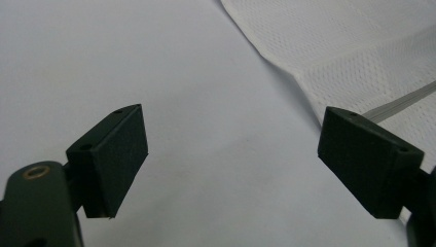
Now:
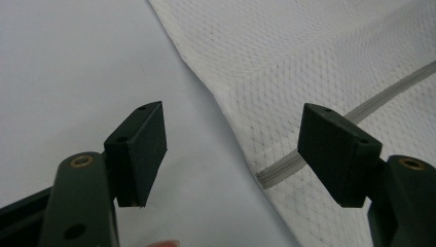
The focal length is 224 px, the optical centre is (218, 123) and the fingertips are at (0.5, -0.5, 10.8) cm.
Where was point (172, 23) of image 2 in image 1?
[251, 33]
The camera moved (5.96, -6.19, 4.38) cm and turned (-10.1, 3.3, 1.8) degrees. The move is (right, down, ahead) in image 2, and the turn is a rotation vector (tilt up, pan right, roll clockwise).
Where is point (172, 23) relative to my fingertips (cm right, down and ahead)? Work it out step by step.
Match in image 1: (251, 33)
Lens distortion: small
Corrected for the turn = (251, 33) rotated by (10.1, -3.3, -1.8) degrees = (237, -17)
Disparity in x = 237 - 172 = 65 px
Pixels from centre = 237 - 218 = 19 px
Depth = (focal length × move right - pixels from centre × move ahead) / disparity = (224 × 5.96 - 19 × 4.38) / 65 = (1335.04 - 83.22) / 65 = 1251.82 / 65 = 19.3 cm
Right of the camera = (x - centre x) × depth / focal length = (172 - 218) × 19.3 / 224 = -4.0 cm
Down from the camera = (y - centre y) × depth / focal length = (23 - 123) × 19.3 / 224 = -8.6 cm
From the fingertips = (right, down, depth) - fingertips = (-4.0, -8.6, 19.3) - (0.5, -0.5, 10.8) = (-4.5, -8.1, 8.5) cm
Would the fingertips close on that exact spot? no
